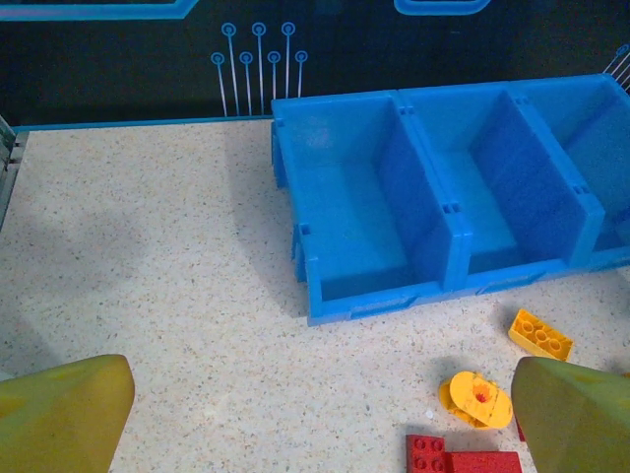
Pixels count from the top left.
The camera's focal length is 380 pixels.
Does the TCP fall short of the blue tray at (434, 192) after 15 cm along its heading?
Yes
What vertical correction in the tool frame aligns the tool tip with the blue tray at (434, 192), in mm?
64 mm down
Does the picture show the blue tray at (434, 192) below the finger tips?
No
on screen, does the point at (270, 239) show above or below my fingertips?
Above
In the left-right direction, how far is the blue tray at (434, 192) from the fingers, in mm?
114 mm to the right
